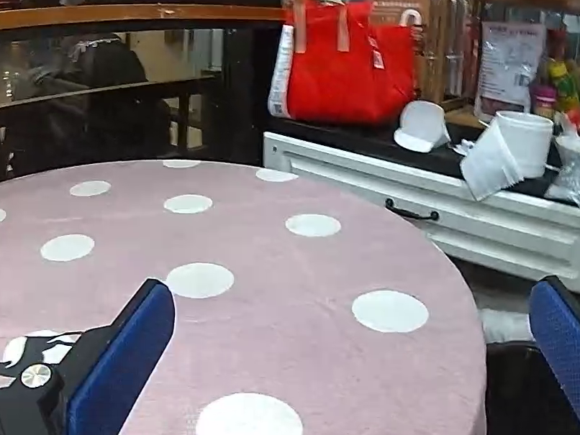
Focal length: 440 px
The distance from the red bag at pixel (342,69) to the pink polka-dot cloth at pixel (306,426) is 74.6 cm.
The red bag at pixel (342,69) measures 31.2 cm across.
Of the red bag at pixel (342,69) and the pink polka-dot cloth at pixel (306,426), the one in front from the camera's view is the pink polka-dot cloth.
